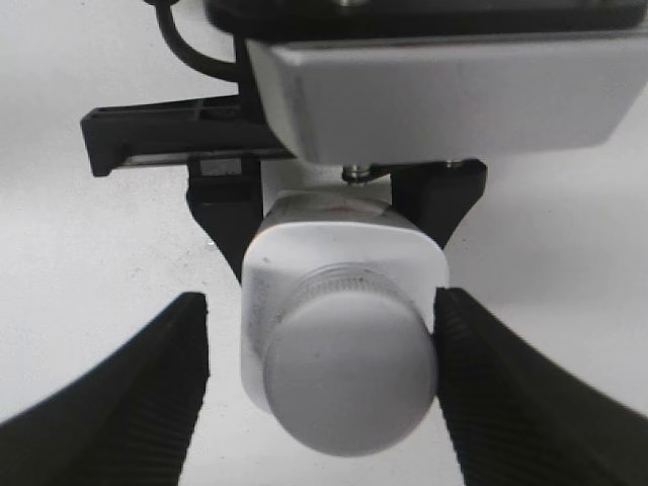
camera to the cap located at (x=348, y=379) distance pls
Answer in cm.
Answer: Approx. 10.6 centimetres
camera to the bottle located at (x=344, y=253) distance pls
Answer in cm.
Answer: Approx. 12.8 centimetres
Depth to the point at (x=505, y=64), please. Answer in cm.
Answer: Approx. 8.1 centimetres
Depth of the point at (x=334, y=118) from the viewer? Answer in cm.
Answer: Approx. 8.3 centimetres
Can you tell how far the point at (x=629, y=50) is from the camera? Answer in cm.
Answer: Approx. 8.4 centimetres
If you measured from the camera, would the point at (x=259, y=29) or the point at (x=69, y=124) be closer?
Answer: The point at (x=259, y=29)
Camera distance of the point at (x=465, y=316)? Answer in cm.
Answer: Approx. 10.1 centimetres
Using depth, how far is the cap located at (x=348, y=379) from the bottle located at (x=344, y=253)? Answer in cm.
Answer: Approx. 3.4 centimetres
